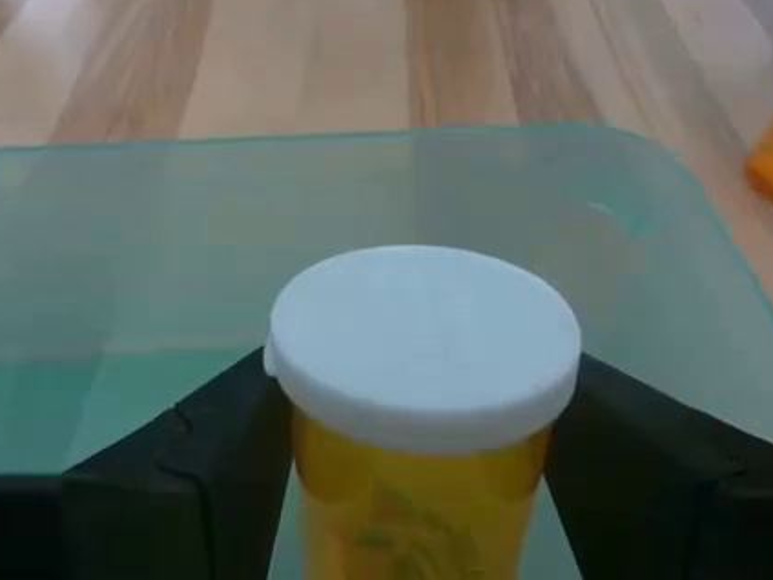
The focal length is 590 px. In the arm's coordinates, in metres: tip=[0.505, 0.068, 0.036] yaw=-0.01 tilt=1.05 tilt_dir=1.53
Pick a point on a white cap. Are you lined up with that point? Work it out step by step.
White cap: at (423, 341)
Spot straight below the gripper: (414, 356)
Offset right in the image ≈ -0.004 m
Offset up in the image ≈ -0.014 m, ignoring height (the point only appears above the landing spot because of the viewpoint)
Image right, in the arm's axes = (cos(yaw), sin(yaw)) = (cos(-0.01), sin(-0.01)) = (1.000, -0.010)
Image up, in the arm's axes = (-sin(yaw), cos(yaw)) = (0.010, 1.000)
Move = offset right × image right + offset up × image up = -0.004 × (1.000, -0.010) + (-0.014) × (0.010, 1.000) = (-0.004, -0.014) m
New position = tip + move = (0.505, 0.068) + (-0.004, -0.014) = (0.501, 0.054) m
Length of the move = √((-0.004)² + (-0.014)²) = 0.015 m
Lined up (within 0.02 m)? 0.015 < 0.02, so yes
